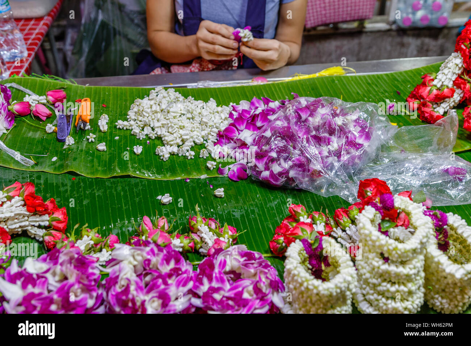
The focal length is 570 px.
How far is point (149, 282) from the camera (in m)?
0.700
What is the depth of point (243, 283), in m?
0.733
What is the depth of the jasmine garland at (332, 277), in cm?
69.5
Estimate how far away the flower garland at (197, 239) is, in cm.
86.8
